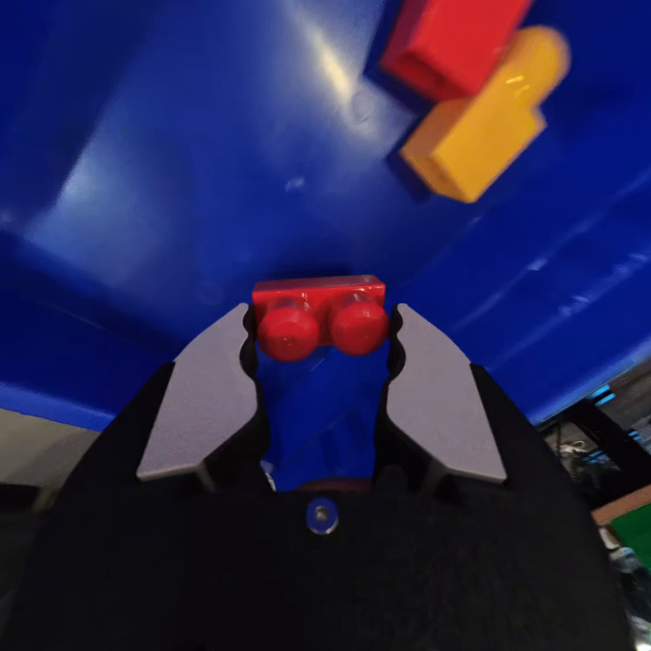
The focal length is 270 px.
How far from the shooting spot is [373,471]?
0.465 ft

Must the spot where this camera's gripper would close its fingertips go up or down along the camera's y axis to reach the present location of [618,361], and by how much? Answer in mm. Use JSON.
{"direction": "down", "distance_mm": 23}

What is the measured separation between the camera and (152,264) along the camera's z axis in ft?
0.464

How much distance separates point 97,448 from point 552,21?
0.227 metres

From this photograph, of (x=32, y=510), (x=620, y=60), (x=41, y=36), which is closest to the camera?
(x=41, y=36)

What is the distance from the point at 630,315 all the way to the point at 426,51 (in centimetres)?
11.8

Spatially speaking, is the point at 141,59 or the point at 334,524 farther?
the point at 141,59

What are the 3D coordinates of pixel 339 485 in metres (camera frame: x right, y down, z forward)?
(0.007, 0.080, 0.137)

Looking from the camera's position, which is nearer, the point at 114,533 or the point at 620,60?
the point at 114,533

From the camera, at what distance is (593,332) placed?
0.349 feet

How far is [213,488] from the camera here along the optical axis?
6.4 cm

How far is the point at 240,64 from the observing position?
0.348 ft

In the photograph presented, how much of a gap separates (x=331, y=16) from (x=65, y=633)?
0.579 feet

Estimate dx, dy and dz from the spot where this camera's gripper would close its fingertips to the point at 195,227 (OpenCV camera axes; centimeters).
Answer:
(-6.4, -3.9, -0.8)

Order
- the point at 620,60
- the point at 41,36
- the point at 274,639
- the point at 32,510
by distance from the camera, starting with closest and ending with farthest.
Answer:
the point at 274,639
the point at 41,36
the point at 620,60
the point at 32,510

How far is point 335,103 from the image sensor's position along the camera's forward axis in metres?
0.119

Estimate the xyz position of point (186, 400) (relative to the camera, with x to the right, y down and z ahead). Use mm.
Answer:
(-39, 21, 76)

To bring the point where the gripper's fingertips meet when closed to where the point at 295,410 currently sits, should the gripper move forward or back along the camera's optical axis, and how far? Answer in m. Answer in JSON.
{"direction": "forward", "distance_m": 0.060}

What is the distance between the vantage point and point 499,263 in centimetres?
14.3

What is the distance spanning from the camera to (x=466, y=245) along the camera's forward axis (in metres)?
0.162

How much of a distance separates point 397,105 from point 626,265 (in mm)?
115

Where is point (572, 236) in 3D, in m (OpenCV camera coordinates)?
(0.113, -0.041, 0.125)

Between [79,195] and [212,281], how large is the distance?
0.064 m

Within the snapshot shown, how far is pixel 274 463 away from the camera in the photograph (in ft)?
0.618

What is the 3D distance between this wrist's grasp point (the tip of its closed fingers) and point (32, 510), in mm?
378

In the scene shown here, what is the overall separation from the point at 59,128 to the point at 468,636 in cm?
18.3

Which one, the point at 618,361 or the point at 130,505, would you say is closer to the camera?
the point at 130,505
